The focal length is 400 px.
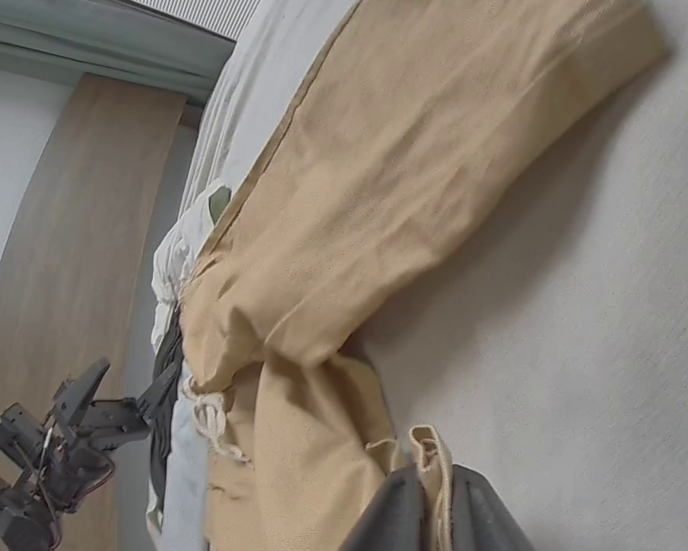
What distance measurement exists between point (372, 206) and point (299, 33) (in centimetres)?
39.4

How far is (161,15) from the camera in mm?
1171

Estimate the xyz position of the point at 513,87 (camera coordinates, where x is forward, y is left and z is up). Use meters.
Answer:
(0.093, -0.043, 0.050)

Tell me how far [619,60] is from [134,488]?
46.16 inches

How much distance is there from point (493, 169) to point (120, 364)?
111.0cm

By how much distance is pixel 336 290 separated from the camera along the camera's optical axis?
0.136m

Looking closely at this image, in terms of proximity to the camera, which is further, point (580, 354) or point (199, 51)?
point (199, 51)

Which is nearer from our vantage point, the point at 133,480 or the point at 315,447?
the point at 315,447

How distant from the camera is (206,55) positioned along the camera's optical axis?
1252 mm

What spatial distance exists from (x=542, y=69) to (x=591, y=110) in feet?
0.068

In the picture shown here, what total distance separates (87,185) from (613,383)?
54.04 inches

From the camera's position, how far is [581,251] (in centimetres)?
9.3

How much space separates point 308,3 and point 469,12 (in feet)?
1.223

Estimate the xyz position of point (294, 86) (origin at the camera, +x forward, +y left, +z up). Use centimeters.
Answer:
(38.5, 5.5, 18.8)

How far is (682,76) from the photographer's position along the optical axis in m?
0.068

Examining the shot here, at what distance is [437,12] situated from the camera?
0.167m

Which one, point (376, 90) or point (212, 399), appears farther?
point (212, 399)

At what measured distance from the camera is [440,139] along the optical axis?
0.117 meters

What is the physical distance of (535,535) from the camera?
0.091 metres

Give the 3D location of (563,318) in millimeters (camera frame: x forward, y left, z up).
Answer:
(96, -58, -12)

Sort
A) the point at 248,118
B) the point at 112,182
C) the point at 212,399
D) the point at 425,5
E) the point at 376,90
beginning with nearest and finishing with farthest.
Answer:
1. the point at 425,5
2. the point at 376,90
3. the point at 212,399
4. the point at 248,118
5. the point at 112,182

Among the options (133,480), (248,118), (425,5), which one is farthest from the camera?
(133,480)

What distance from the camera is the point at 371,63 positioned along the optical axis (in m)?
0.226
